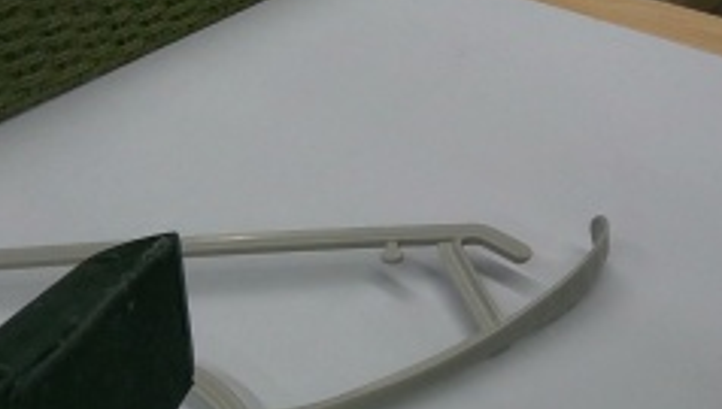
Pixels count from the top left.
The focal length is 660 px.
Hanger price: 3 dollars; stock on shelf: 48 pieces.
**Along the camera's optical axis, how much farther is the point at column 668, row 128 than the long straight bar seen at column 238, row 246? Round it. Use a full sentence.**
Along the optical axis, the point at column 668, row 128 lies beyond the long straight bar seen at column 238, row 246 by 0.05 m.

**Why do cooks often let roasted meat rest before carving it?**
Resting helps the meat hold on to more of its juices when it is cut.

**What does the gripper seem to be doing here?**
It seems to be reaching for or handling a light grey plastic item on a white surface.

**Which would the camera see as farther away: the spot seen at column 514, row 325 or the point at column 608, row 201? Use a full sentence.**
As for the spot seen at column 514, row 325 and the point at column 608, row 201, the farther away is the point at column 608, row 201.

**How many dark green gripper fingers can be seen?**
One dark green finger can be seen.

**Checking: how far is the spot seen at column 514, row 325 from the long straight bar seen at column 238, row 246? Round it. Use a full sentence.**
The distance of the spot seen at column 514, row 325 from the long straight bar seen at column 238, row 246 is about 0.13 m.

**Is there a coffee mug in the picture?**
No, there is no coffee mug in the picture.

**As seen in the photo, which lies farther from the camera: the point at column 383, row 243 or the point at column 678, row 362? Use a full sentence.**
In this photo, of the point at column 383, row 243 and the point at column 678, row 362, the more distant one is the point at column 383, row 243.

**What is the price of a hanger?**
The hanger price is 3 dollars.

